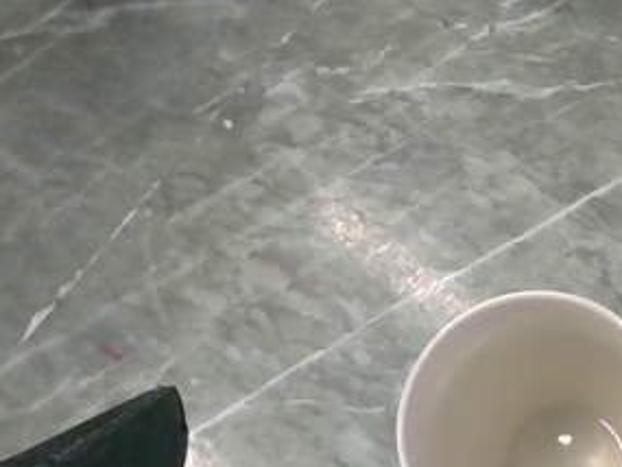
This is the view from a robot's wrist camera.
The spot at 278,219 is at a depth of 0.430 metres.
The spot at 315,409 lies at roughly 0.383 metres from the camera.
From the look of it, the spot at 570,269 is 0.363 metres from the camera.
The distance from the camera to the spot at 363,295 comes out to 0.396 metres.
